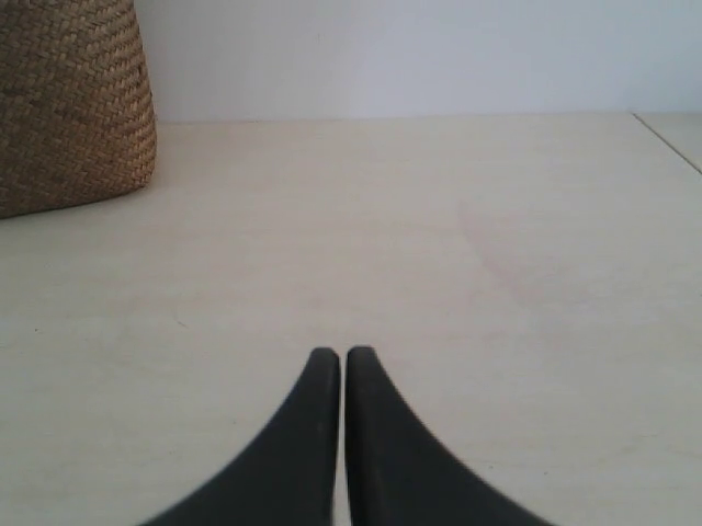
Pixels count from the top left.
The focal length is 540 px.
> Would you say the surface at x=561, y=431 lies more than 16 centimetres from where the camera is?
Yes
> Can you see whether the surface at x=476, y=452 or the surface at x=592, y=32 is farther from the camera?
surface at x=592, y=32
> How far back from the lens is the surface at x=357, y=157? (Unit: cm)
58.1
